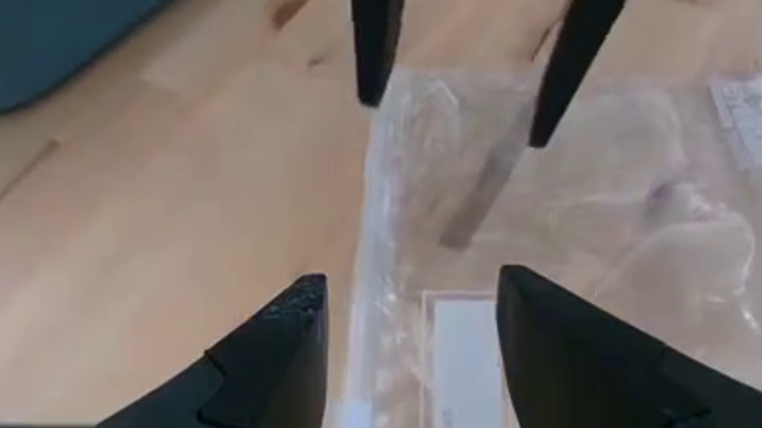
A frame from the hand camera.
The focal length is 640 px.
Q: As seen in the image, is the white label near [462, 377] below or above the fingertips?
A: Below
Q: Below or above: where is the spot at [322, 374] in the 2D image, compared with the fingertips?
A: Below
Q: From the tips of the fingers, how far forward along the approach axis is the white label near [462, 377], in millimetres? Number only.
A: 71
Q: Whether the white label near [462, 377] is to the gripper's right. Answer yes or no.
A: Yes
